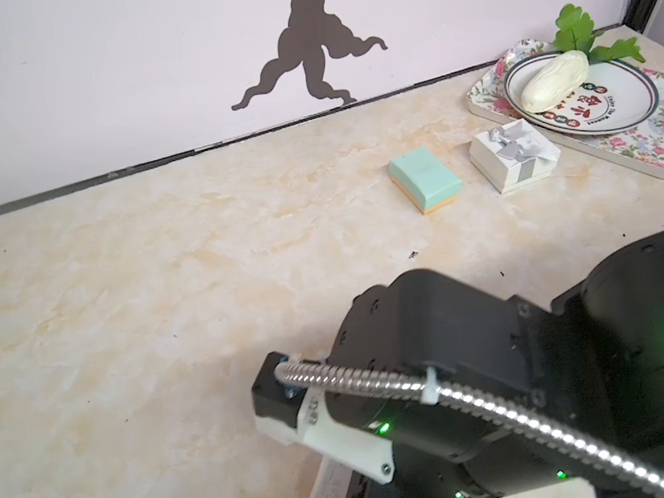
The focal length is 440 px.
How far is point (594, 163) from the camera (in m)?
0.555
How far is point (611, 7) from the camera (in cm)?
77.1
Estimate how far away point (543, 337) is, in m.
0.166
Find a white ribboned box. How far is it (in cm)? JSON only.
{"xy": [514, 155], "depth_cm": 52.0}
